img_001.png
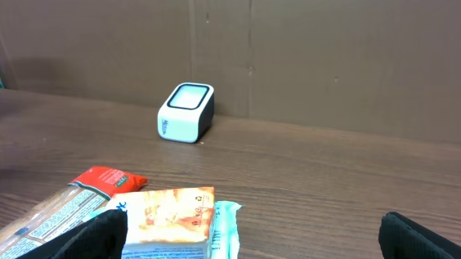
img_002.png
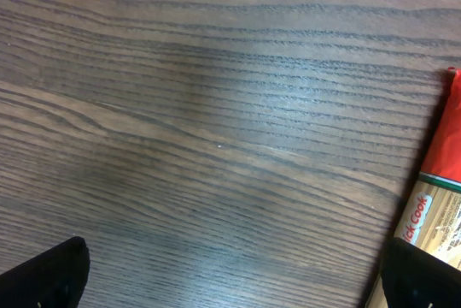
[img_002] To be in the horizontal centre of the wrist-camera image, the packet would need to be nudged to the left.
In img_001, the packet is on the left.
